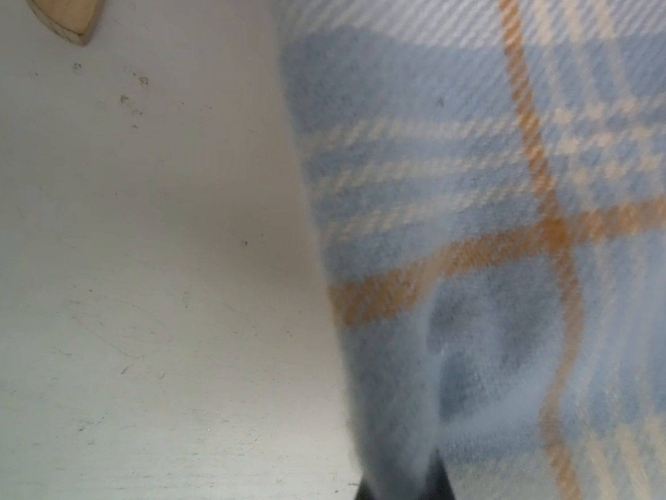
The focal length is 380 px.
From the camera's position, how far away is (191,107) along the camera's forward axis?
0.235 metres

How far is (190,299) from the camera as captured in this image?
228mm

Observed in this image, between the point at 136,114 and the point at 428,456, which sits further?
the point at 136,114

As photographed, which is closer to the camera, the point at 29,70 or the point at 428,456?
the point at 428,456

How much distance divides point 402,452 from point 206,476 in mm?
177

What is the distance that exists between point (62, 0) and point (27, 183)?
0.276ft

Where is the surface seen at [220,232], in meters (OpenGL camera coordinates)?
(-0.063, 0.010, -0.237)

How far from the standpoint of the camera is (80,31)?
209 millimetres

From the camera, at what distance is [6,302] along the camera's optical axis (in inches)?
7.76

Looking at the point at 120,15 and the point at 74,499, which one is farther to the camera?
the point at 120,15

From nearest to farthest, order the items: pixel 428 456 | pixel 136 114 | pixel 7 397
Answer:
pixel 428 456 < pixel 7 397 < pixel 136 114

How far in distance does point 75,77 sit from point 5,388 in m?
0.138

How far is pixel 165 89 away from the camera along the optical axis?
23.0 centimetres

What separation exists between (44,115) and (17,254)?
0.205 feet

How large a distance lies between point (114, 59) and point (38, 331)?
5.16 inches

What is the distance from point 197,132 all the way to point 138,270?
0.257 ft

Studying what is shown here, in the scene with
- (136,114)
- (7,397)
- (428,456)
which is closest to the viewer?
(428,456)

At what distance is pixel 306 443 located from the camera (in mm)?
246

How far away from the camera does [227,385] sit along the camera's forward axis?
0.229m

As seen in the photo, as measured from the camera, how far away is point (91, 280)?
210mm

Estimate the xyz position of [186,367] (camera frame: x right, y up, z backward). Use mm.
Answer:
(-74, -58, -223)

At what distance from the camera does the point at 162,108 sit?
22.9 cm

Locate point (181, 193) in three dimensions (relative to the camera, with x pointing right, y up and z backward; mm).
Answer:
(-81, 30, -230)
